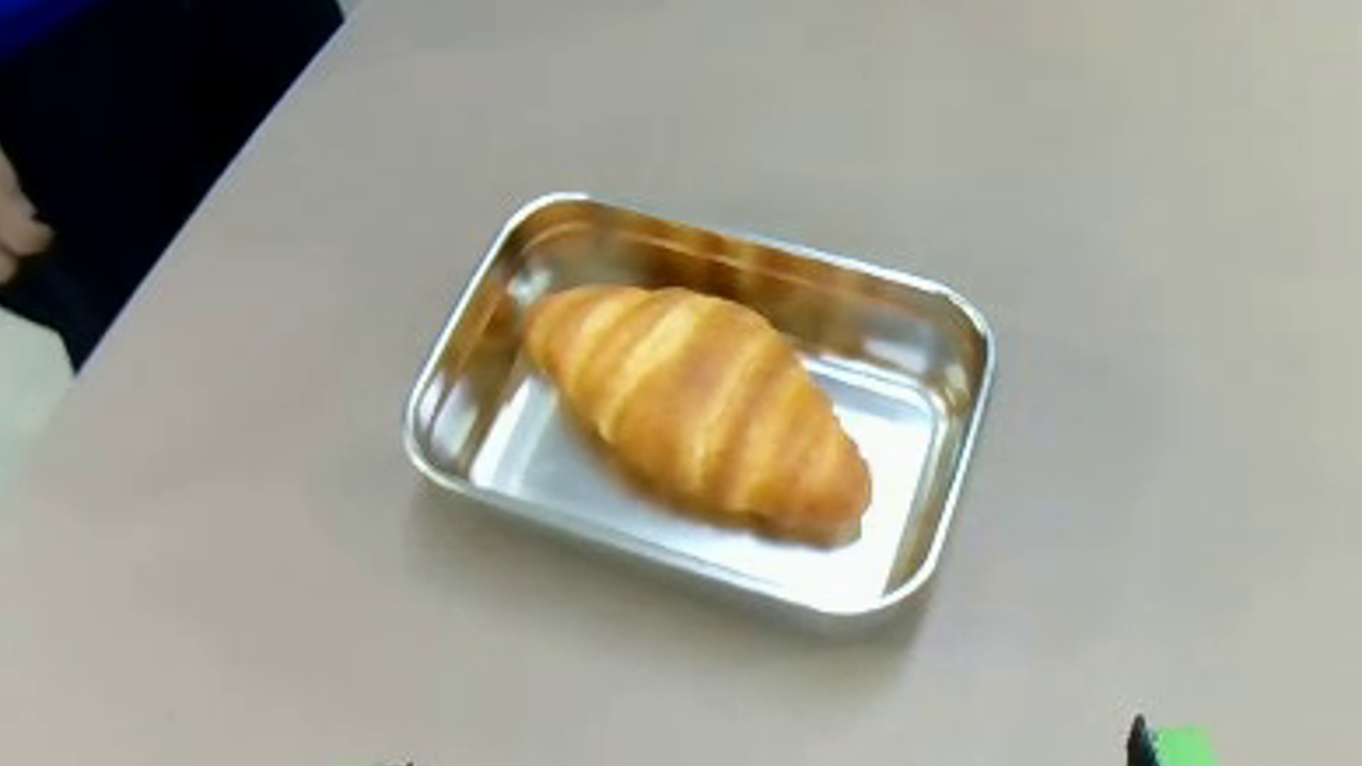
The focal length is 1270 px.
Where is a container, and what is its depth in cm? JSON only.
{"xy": [894, 344], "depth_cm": 47.0}
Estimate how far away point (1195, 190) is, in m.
0.529
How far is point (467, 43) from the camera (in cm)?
57.9
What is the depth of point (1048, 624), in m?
0.436
